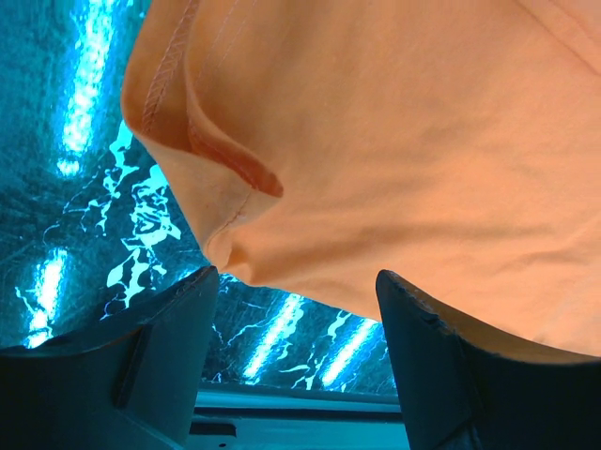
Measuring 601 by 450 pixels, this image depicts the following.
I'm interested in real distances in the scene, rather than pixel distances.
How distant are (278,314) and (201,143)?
131 mm

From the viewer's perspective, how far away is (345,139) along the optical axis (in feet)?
0.58

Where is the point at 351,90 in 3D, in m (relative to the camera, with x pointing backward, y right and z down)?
(-0.164, 0.022, -0.062)

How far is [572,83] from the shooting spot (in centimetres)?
18.3

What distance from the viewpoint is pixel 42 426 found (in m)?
0.05

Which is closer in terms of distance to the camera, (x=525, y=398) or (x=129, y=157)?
(x=525, y=398)

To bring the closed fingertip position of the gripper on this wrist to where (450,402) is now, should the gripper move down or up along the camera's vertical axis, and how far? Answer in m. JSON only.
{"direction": "down", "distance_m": 0.018}

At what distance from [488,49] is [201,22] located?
12.8 centimetres

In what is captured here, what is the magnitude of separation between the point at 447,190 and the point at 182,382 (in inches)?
6.70

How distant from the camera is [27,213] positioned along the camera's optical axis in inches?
6.39

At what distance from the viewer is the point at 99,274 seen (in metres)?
0.19

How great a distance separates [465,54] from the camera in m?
0.17

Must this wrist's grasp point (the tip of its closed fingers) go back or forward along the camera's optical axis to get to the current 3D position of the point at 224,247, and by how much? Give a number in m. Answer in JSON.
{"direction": "forward", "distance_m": 0.019}

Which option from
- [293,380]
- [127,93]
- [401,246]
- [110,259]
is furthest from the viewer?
[293,380]

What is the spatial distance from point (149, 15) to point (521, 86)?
171mm

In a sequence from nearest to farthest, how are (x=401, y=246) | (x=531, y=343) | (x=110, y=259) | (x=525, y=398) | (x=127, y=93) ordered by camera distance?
(x=525, y=398) → (x=531, y=343) → (x=127, y=93) → (x=110, y=259) → (x=401, y=246)

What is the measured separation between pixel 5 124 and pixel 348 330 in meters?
0.23

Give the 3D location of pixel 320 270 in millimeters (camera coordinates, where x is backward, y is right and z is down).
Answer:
(-218, 11, 25)

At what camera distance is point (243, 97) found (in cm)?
15.4

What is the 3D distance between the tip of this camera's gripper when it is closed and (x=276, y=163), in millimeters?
57

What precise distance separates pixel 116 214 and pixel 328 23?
127 mm

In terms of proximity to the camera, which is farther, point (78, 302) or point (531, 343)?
point (78, 302)

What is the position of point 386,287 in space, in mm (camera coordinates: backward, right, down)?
(-136, 31, 22)

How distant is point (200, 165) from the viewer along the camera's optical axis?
0.473ft

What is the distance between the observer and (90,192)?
164 millimetres

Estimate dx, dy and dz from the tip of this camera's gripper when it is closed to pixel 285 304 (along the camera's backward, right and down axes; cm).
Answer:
(-8.6, -0.8, 2.9)
